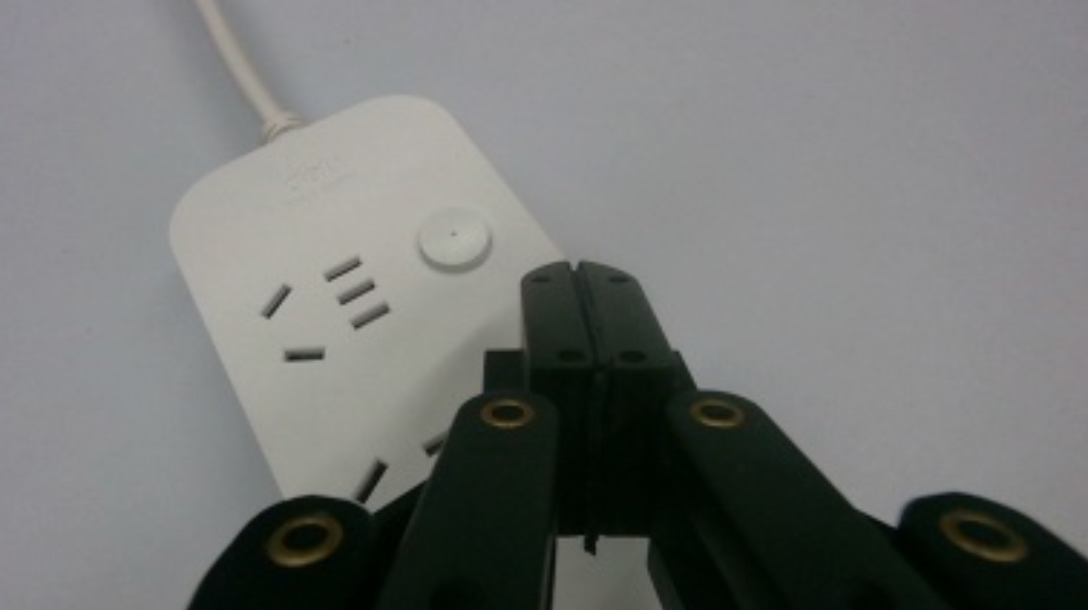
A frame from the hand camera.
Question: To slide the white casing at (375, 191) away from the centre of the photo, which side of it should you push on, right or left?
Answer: right

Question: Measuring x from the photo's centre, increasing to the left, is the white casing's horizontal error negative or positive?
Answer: positive

